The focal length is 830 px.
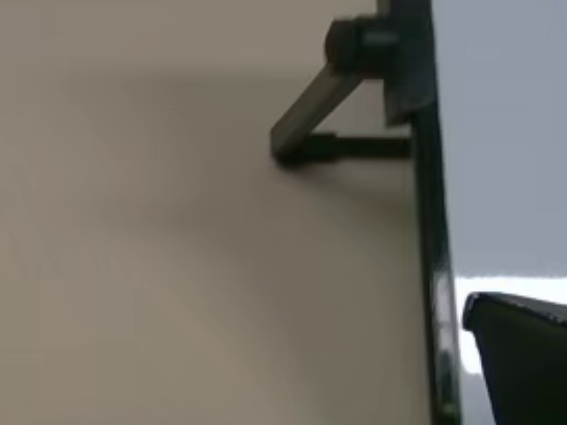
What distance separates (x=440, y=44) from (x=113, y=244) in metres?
0.109

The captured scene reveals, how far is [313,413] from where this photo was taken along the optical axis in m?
0.201

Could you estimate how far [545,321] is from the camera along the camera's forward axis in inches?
3.65

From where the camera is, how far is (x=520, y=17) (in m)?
0.203

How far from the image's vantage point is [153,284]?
23.2 cm

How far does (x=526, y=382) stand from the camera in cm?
9.6

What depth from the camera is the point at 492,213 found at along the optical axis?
0.625 ft

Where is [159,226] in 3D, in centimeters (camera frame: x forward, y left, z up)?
(25.5, 3.9, -0.4)

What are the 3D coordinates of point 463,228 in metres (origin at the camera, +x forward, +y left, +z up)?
(0.189, -0.038, -0.004)

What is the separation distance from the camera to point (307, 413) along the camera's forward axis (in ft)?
0.657

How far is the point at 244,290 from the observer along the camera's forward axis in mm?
235

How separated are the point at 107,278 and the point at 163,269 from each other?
0.055ft

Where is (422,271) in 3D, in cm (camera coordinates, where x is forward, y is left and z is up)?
(18.8, -3.0, -1.3)

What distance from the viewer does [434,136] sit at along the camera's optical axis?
0.637 ft
